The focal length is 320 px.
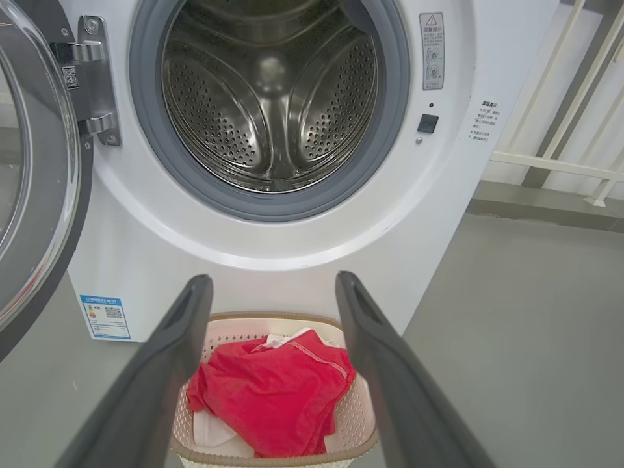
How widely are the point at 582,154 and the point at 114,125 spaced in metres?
1.775

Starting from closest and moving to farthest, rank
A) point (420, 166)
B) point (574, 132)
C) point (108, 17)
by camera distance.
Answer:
1. point (108, 17)
2. point (420, 166)
3. point (574, 132)

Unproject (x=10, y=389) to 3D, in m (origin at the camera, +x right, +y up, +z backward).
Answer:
(-0.475, -0.247, -0.445)

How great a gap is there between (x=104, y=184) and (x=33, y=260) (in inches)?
6.90

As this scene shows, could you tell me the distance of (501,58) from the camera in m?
0.351

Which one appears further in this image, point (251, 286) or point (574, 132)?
point (574, 132)

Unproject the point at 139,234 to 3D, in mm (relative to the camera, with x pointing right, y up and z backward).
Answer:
(-236, -2, -414)

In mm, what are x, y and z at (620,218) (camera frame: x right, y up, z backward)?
(1281, 64, -1361)

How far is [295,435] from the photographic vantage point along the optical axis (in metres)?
0.408

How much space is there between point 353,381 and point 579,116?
1.507m

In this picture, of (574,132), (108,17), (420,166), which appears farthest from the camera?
(574,132)

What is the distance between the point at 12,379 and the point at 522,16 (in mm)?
853

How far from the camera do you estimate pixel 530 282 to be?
948mm

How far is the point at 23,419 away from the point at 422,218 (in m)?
0.651

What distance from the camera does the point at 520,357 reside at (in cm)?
69.5

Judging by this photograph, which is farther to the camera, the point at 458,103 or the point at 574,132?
the point at 574,132

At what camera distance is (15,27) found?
0.626 feet

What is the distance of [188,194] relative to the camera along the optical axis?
41.0 cm

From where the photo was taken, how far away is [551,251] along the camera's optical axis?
112.1 centimetres

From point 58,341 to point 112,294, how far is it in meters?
0.185

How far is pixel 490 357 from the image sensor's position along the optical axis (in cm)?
67.8

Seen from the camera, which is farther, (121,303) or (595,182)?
(595,182)

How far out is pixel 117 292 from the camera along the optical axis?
47.0cm
